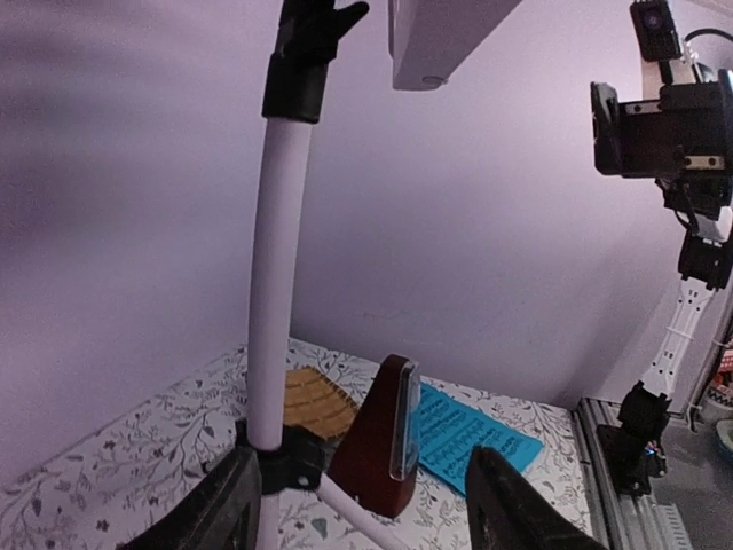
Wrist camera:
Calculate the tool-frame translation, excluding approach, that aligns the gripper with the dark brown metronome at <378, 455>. Move the gripper 1.7 centimeters to the right and 28.4 centimeters down.
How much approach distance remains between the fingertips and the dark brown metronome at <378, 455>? Close to 22.1 centimeters.
